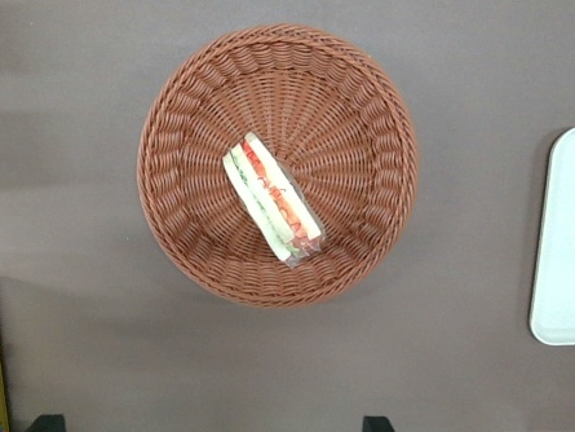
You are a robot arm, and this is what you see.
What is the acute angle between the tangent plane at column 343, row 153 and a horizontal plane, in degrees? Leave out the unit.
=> 2
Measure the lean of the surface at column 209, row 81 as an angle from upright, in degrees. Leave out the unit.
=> 31
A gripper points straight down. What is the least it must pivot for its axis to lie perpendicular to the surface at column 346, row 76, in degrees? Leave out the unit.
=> 65
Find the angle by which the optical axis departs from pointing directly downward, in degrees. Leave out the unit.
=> 11
